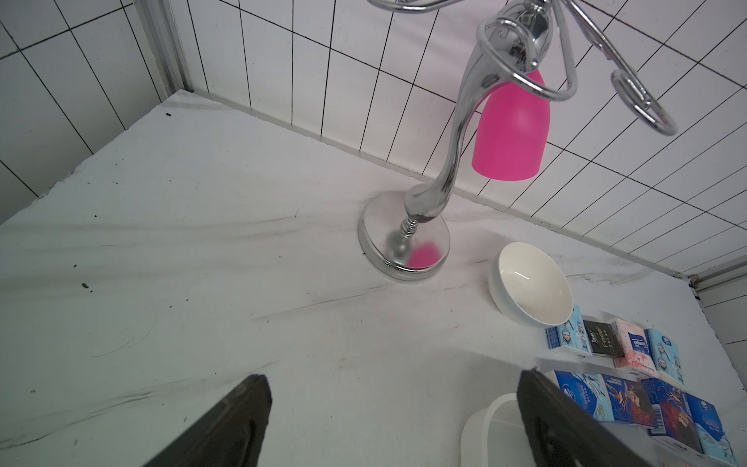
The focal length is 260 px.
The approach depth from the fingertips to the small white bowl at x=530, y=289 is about 26.8 centimetres.
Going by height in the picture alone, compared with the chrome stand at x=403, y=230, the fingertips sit lower.
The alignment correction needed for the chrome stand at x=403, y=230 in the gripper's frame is 2.9 centimetres to the right and 8.2 centimetres down.
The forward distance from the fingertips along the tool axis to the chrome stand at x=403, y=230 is 28.5 centimetres.
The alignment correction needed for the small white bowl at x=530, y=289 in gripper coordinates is 22.9 centimetres to the right and 16.9 centimetres down.
